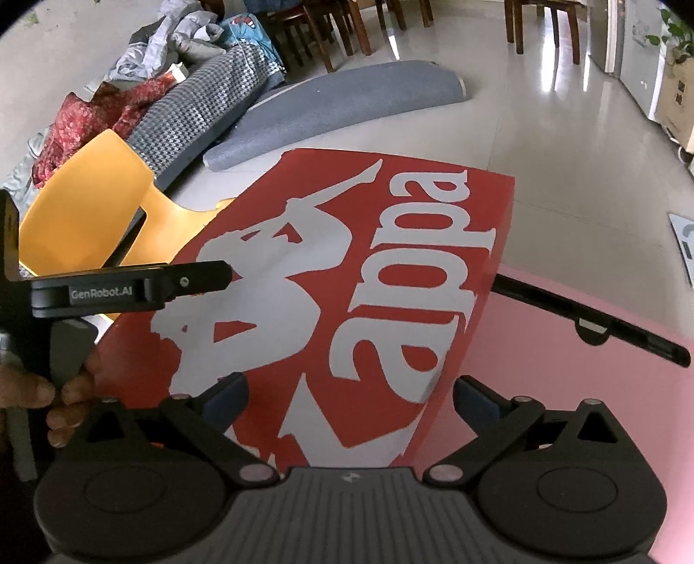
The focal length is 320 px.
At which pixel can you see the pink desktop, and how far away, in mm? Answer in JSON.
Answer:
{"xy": [563, 369], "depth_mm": 243}

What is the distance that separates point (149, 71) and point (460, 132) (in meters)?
1.341

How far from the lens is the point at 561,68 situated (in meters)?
1.084

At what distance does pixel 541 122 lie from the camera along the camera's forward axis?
841mm

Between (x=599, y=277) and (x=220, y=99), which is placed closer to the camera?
(x=599, y=277)

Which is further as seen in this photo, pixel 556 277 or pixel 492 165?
pixel 492 165

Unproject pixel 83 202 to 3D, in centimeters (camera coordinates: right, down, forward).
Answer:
(-43.4, -15.8, 37.3)

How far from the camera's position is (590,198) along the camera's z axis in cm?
63.4

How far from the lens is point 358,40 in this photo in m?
1.505

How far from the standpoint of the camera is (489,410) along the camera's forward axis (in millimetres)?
91

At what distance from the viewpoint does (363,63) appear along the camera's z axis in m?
1.480

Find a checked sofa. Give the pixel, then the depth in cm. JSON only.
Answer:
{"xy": [194, 117], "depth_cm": 105.5}

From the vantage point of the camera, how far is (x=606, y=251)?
0.551 meters

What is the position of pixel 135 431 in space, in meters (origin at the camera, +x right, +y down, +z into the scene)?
(-0.052, 0.032, 0.061)

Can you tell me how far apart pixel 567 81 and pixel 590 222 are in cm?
104.8

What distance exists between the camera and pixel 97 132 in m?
0.788

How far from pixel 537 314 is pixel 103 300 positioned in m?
0.336

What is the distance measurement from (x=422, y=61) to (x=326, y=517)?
1491 millimetres
